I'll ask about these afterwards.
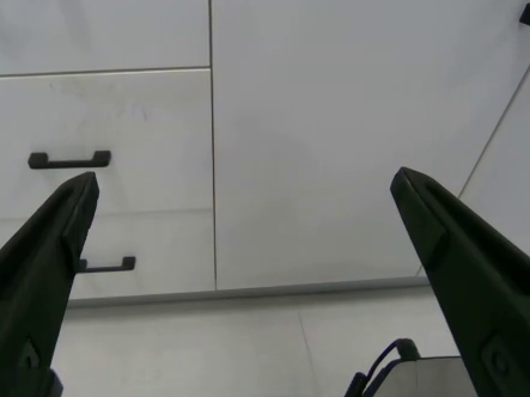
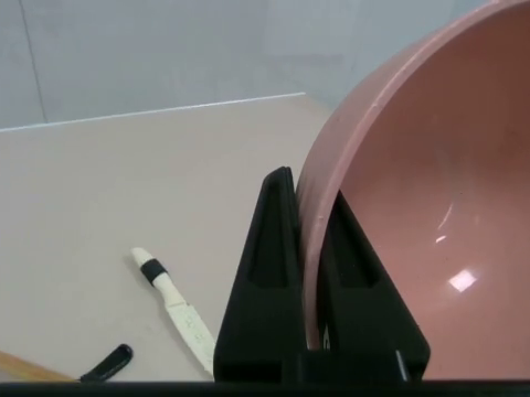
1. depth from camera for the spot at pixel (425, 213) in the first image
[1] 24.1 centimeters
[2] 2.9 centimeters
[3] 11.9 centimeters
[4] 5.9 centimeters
3
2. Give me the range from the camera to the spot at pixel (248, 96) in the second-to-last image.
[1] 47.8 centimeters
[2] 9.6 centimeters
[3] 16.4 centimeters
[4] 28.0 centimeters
1
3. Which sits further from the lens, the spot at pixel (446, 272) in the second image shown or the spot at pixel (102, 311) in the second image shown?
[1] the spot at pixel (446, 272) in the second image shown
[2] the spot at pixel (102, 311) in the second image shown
2
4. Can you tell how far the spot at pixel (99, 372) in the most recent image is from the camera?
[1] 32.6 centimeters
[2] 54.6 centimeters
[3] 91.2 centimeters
1
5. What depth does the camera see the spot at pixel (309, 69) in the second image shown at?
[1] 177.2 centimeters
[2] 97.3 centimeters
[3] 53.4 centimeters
2
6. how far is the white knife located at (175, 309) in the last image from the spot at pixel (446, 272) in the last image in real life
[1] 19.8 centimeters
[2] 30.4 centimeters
2
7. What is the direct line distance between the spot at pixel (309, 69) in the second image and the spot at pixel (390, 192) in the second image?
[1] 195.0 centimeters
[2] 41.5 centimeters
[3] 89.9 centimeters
3
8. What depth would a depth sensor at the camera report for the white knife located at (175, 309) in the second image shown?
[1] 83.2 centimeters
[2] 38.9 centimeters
2
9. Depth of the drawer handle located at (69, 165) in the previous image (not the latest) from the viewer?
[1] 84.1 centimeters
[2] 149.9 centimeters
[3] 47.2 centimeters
3
